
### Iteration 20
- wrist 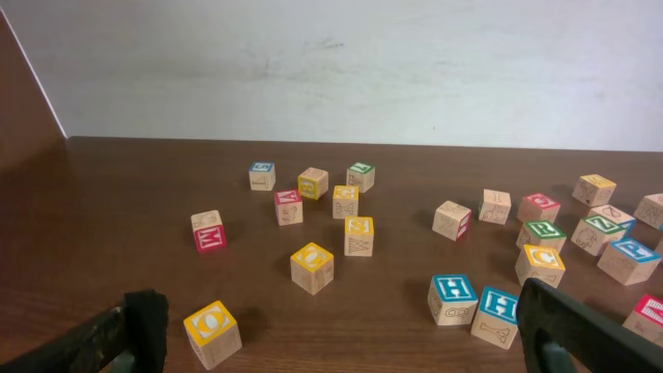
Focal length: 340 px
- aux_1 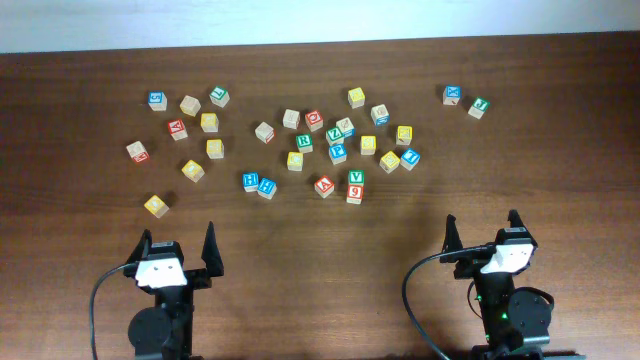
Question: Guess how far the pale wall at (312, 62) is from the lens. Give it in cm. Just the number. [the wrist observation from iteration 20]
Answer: 56.2

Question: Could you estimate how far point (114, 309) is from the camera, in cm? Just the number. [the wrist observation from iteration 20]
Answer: 7.5


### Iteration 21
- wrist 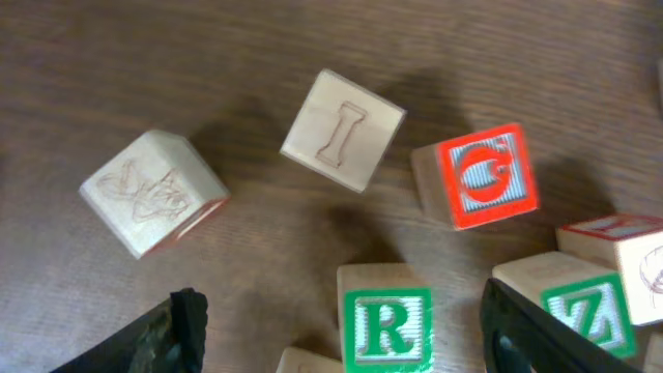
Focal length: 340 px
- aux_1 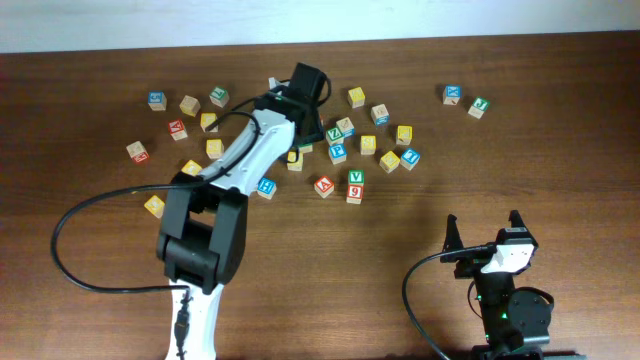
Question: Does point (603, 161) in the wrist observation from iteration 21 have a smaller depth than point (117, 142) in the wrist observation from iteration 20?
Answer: yes

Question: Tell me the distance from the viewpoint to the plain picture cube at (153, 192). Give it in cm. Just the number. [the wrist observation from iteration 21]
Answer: 11.2

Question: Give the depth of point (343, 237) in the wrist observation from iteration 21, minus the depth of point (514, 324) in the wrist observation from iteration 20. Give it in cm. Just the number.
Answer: 5.7

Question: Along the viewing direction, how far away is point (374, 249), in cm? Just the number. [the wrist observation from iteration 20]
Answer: 37.4

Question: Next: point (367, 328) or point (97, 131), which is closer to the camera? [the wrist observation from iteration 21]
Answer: point (367, 328)

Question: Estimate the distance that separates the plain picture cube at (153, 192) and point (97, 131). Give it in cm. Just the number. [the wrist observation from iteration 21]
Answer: 5.5

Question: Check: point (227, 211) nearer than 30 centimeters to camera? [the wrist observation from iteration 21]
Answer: yes

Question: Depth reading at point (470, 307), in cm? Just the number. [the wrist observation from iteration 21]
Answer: 14.8

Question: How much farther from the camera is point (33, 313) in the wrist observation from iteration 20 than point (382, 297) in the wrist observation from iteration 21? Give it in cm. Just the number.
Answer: 18.1

